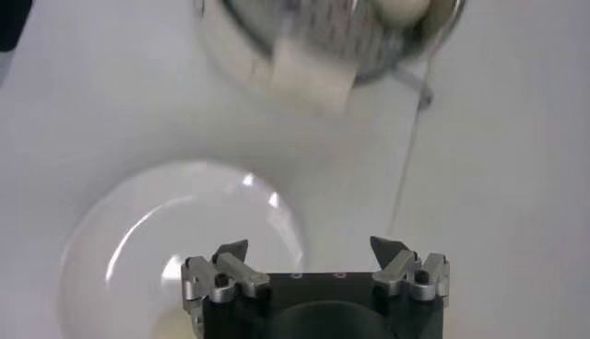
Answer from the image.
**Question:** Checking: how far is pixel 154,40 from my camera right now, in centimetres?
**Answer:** 40.3 cm

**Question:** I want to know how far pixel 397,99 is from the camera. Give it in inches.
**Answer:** 22.2 in

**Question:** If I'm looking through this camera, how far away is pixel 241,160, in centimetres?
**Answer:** 44.9 cm

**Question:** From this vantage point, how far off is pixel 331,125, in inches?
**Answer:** 20.0 in

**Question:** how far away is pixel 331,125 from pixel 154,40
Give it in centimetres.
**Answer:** 28.6 cm

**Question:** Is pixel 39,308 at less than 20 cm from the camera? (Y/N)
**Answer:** N

